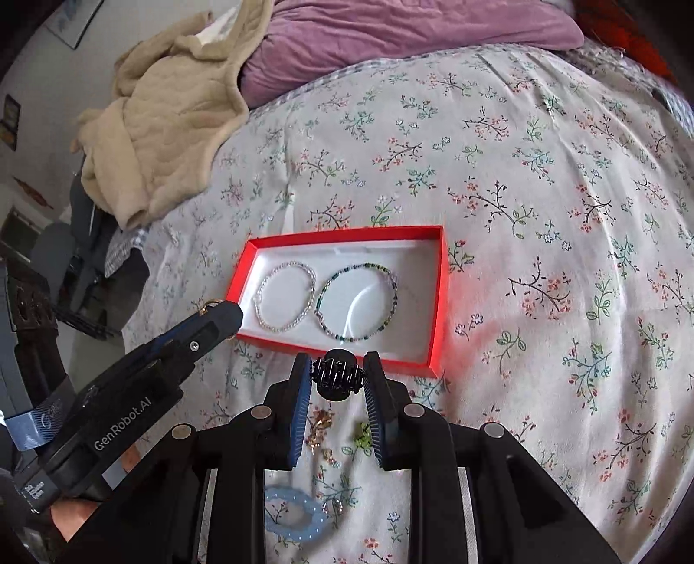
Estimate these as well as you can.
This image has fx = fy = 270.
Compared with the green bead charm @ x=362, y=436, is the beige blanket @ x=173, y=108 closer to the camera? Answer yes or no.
no
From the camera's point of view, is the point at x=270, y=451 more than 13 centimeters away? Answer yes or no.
no
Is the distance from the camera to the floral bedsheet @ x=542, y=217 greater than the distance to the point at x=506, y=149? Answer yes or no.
no
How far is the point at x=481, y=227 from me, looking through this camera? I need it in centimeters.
about 20.3 centimeters
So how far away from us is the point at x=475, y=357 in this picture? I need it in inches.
about 6.6 inches
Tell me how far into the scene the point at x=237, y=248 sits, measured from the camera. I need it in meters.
about 0.336 meters
